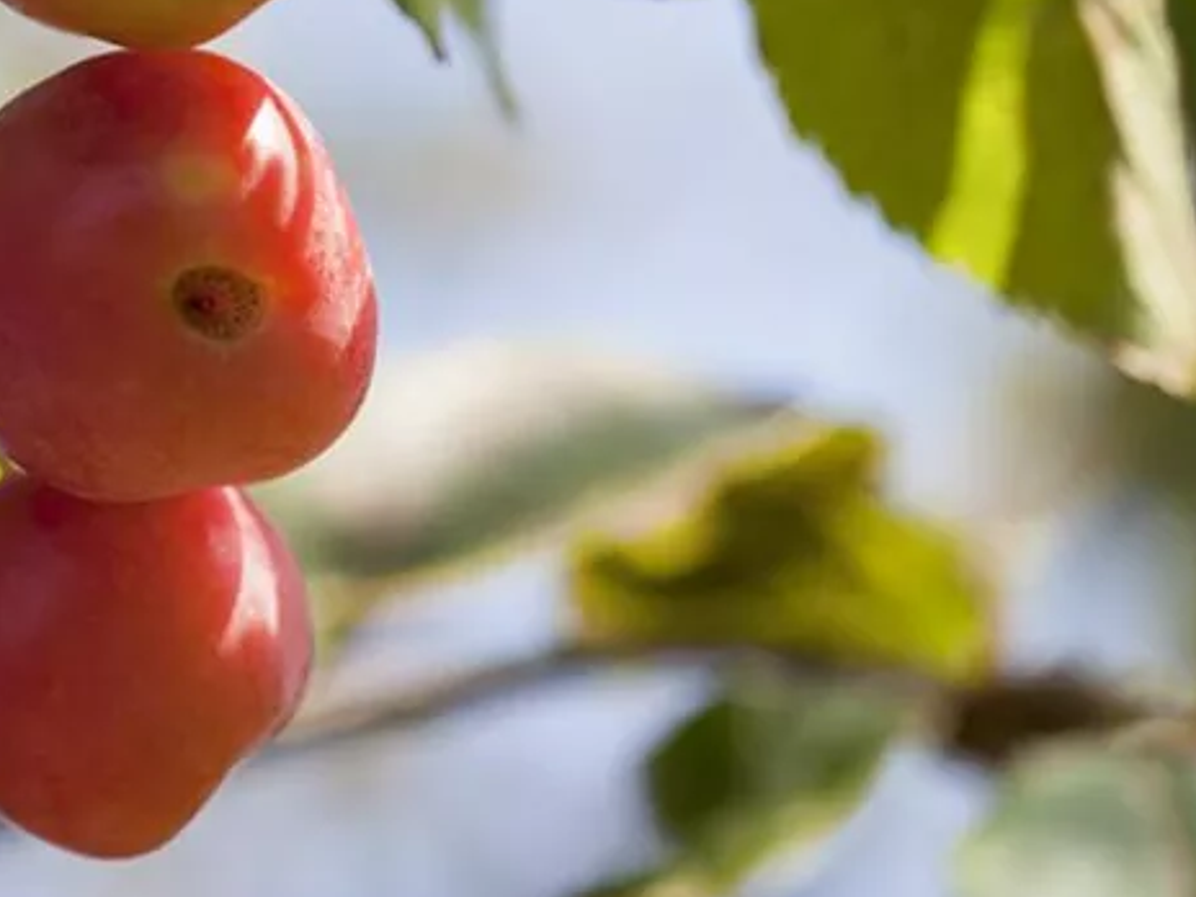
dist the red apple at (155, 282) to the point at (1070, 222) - 13.0 cm
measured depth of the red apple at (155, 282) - 29.4 cm
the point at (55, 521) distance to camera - 31.5 cm
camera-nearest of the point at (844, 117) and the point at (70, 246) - the point at (70, 246)
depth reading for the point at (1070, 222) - 39.2 cm
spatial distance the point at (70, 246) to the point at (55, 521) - 3.1 cm
